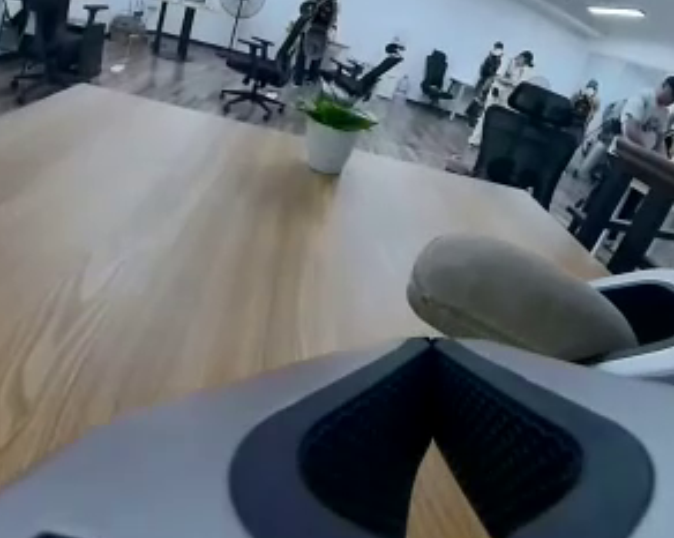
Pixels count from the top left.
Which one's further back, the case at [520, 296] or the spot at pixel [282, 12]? The spot at pixel [282, 12].
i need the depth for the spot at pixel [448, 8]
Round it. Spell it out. Four hundred forty-two centimetres.
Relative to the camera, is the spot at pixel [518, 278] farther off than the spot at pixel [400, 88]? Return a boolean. False
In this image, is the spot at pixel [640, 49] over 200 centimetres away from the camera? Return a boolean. True
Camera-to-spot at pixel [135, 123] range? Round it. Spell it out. Sixty centimetres.
